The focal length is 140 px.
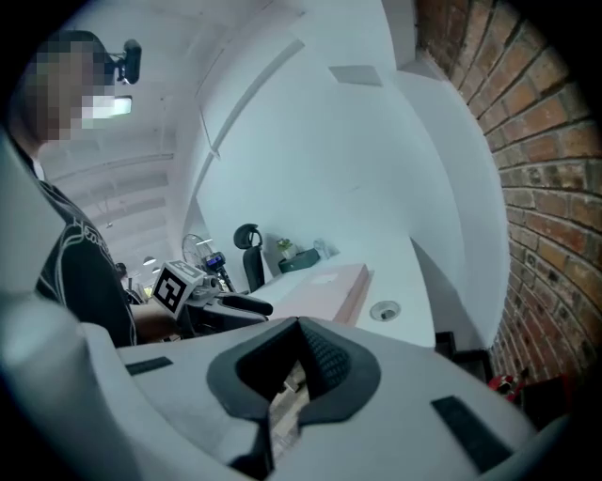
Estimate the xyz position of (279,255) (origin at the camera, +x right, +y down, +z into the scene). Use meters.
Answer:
(-0.174, 0.095, 1.129)

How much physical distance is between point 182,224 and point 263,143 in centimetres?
279.2

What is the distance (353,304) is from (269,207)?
90.1 centimetres

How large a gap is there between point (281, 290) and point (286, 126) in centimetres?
95.4

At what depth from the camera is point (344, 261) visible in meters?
0.663

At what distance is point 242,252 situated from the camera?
145.9 cm

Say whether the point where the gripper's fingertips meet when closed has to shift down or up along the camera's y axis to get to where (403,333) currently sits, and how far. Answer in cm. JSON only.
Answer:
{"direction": "down", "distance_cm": 10.0}

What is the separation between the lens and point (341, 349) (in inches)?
2.52

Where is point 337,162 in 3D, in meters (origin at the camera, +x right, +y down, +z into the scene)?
(0.185, -0.421, 0.664)

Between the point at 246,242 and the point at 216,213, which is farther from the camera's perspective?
the point at 216,213

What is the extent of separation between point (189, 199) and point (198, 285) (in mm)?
2425

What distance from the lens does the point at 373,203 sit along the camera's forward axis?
2.081ft

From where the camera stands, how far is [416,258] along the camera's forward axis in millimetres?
379

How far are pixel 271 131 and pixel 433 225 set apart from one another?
1089 millimetres

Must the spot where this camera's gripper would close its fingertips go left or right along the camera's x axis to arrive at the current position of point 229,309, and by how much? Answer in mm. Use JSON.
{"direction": "left", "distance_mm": 102}

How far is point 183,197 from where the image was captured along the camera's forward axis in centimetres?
200.0

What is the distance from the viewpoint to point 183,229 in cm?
265.0

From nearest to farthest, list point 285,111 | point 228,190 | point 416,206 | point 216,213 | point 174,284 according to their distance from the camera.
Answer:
1. point 174,284
2. point 416,206
3. point 285,111
4. point 228,190
5. point 216,213

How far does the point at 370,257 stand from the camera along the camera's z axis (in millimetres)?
570

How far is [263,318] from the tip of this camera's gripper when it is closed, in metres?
0.115

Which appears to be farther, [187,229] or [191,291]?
[187,229]

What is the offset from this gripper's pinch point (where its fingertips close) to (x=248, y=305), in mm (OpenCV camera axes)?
(-95, 68, 146)

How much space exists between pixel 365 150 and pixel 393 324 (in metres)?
0.702

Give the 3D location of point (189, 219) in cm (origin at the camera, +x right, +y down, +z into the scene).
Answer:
(-220.9, -47.4, 236.2)

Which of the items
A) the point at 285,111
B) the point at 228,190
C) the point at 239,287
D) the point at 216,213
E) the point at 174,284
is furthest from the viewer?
the point at 239,287

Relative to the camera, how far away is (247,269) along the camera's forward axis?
2.473 ft

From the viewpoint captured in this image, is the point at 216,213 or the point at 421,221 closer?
the point at 421,221
